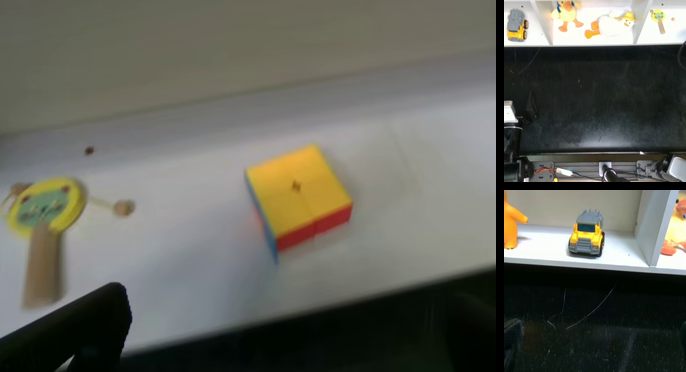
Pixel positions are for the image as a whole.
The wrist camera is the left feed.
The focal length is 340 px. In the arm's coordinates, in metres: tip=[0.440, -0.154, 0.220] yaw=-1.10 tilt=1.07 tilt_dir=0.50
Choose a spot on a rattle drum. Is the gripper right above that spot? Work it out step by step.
Rattle drum: pixel (40, 223)
Spot straight below the gripper: (301, 350)
Error right in the picture ≈ -0.190 m
Error up in the picture ≈ 0.080 m
Picture right, in the arm's axes = (cos(yaw), sin(yaw)) = (cos(-1.10), sin(-1.10)) = (0.454, -0.891)
Picture up, in the arm's axes = (-sin(yaw), cos(yaw)) = (0.891, 0.454)
Move = error right × picture right + error up × picture up = -0.190 × (0.454, -0.891) + 0.080 × (0.891, 0.454) = (-0.015, 0.206) m
Target = tip + move = (0.440, -0.154) + (-0.015, 0.206) = (0.425, 0.052) m
Length of the move = √((-0.015)² + 0.206²) = 0.207 m
Lined up (within 0.02 m)? 0.207 ≥ 0.02, so no
